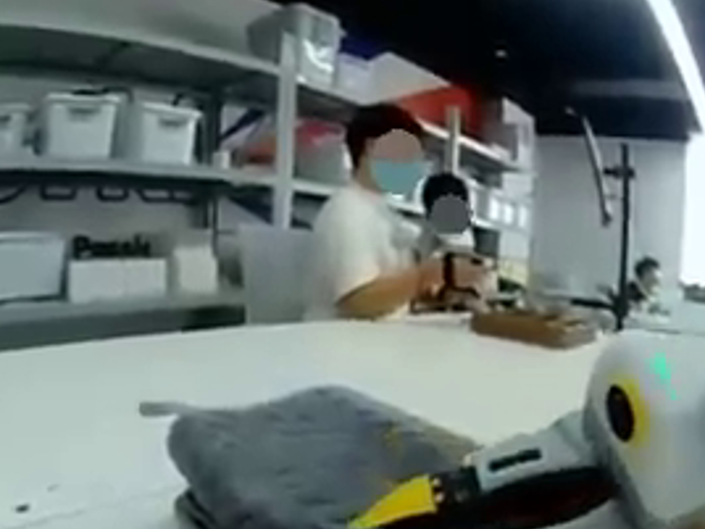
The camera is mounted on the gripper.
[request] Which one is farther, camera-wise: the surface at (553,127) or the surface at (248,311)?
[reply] The surface at (553,127) is the farther one.
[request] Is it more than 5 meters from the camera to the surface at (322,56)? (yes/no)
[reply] no
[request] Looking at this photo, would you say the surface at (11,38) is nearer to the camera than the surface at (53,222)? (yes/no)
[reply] yes
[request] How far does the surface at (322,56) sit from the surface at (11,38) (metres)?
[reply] About 1.61 meters, straight-line.
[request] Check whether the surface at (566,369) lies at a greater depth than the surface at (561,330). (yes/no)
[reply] no
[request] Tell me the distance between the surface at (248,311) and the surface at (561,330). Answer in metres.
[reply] 0.96 meters or so.
